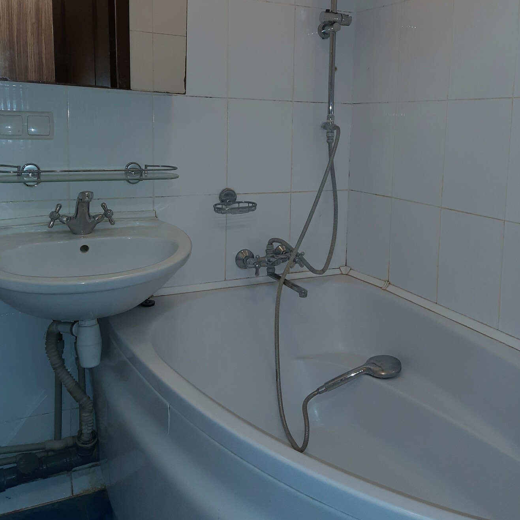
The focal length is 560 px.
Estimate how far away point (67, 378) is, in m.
1.58
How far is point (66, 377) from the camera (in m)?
1.58
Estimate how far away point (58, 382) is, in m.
1.70
